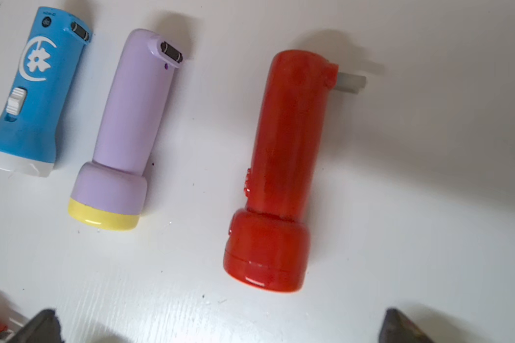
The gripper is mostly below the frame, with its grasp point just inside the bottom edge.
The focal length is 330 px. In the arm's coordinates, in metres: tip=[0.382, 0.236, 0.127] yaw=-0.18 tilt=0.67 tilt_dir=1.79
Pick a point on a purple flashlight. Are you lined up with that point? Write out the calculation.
Purple flashlight: at (109, 193)
Going straight down, the gripper lands at: (265, 274)
Error right in the image ≈ -0.097 m
Error up in the image ≈ 0.038 m
Image right, in the arm's axes = (cos(yaw), sin(yaw)) = (cos(-0.18), sin(-0.18)) = (0.984, -0.179)
Image up, in the arm's axes = (-sin(yaw), cos(yaw)) = (0.179, 0.984)
Move = error right × image right + error up × image up = -0.097 × (0.984, -0.179) + 0.038 × (0.179, 0.984) = (-0.089, 0.055) m
New position = tip + move = (0.382, 0.236) + (-0.089, 0.055) = (0.293, 0.291) m
Length of the move = √((-0.089)² + 0.055²) = 0.105 m
Lined up (within 0.02 m)? 0.105 ≥ 0.02, so no
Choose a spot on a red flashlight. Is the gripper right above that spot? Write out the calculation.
Red flashlight: at (269, 236)
Going straight down, the gripper lands at: (265, 274)
Error right in the image ≈ 0.003 m
Error up in the image ≈ 0.019 m
Image right, in the arm's axes = (cos(yaw), sin(yaw)) = (cos(-0.18), sin(-0.18)) = (0.984, -0.179)
Image up, in the arm's axes = (-sin(yaw), cos(yaw)) = (0.179, 0.984)
Move = error right × image right + error up × image up = 0.003 × (0.984, -0.179) + 0.019 × (0.179, 0.984) = (0.006, 0.018) m
New position = tip + move = (0.382, 0.236) + (0.006, 0.018) = (0.388, 0.254) m
Length of the move = √(0.006² + 0.018²) = 0.019 m
Lined up (within 0.02 m)? 0.019 < 0.02, so yes
